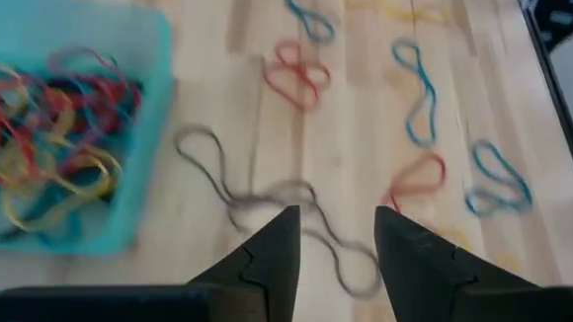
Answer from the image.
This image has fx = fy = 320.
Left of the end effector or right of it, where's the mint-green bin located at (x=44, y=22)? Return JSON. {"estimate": "left"}
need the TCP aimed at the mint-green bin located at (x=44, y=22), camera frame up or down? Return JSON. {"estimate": "up"}
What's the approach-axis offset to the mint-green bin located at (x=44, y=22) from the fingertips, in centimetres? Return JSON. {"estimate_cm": 18}
